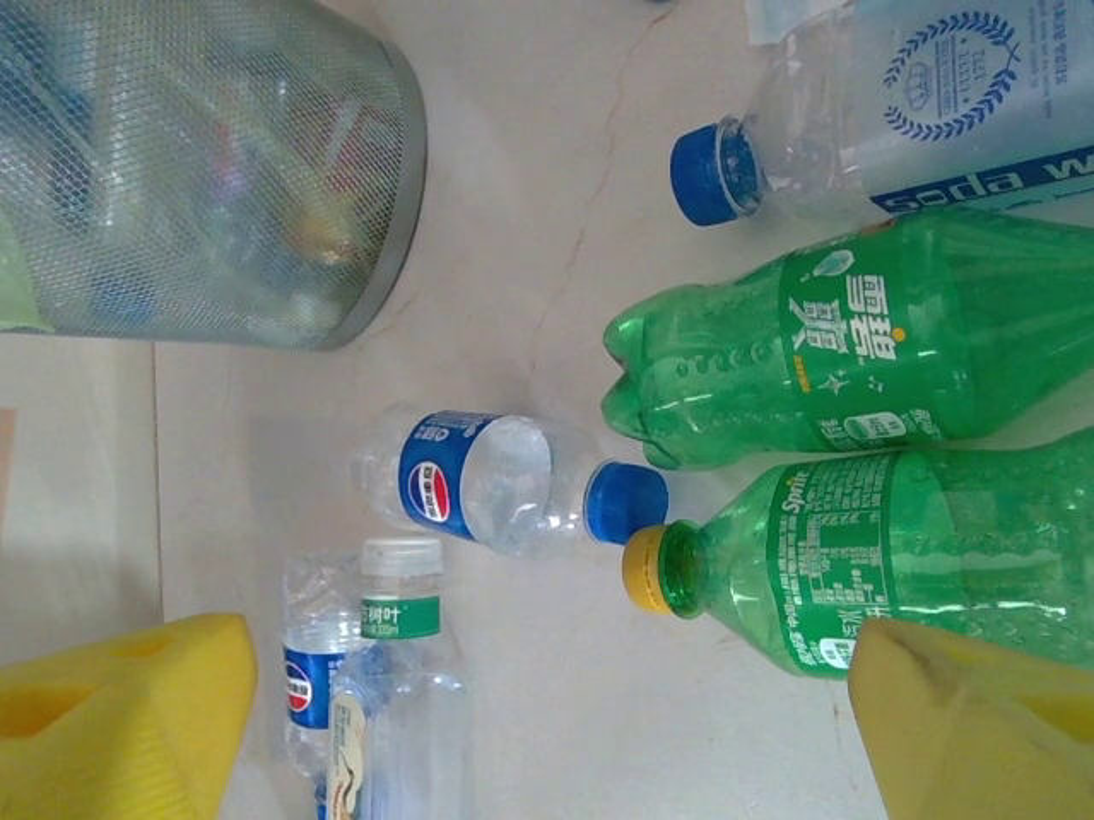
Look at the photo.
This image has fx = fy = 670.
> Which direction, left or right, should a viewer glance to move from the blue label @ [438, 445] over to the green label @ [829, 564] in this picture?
right
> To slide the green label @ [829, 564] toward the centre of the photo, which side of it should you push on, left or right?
right
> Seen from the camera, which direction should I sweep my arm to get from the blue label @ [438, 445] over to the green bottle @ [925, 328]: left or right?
right
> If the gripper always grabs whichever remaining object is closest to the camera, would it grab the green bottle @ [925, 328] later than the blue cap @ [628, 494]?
no
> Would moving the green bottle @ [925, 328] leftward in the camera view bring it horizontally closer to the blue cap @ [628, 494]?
yes
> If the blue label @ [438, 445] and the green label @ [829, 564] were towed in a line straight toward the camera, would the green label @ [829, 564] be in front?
yes
